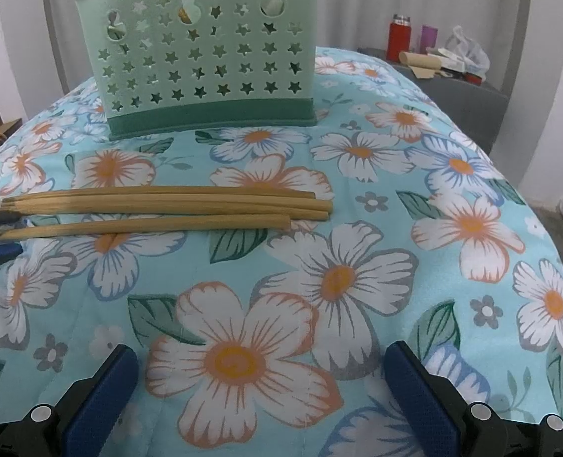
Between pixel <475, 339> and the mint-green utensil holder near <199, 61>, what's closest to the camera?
pixel <475, 339>
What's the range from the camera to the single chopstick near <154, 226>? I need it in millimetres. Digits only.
145
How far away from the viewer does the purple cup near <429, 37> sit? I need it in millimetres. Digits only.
960
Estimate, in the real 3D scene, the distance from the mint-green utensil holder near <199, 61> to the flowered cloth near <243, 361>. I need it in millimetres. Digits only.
211
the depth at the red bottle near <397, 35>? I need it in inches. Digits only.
34.6
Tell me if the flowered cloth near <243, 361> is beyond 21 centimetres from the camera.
no
